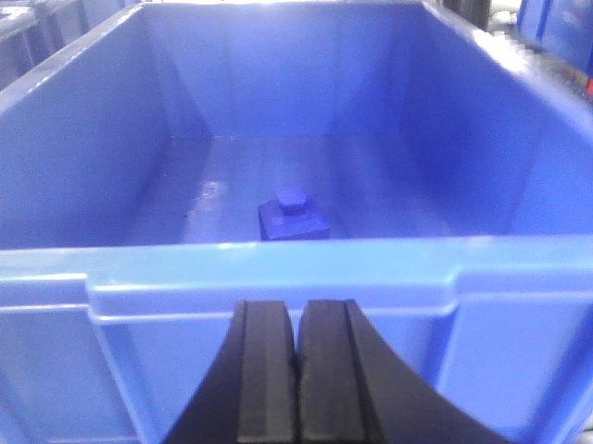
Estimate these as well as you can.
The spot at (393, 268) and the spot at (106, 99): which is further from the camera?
The spot at (106, 99)

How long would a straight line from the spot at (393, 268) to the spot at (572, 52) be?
87.5 centimeters

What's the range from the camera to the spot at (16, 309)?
16.4 centimeters

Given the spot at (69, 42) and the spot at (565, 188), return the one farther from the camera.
The spot at (69, 42)

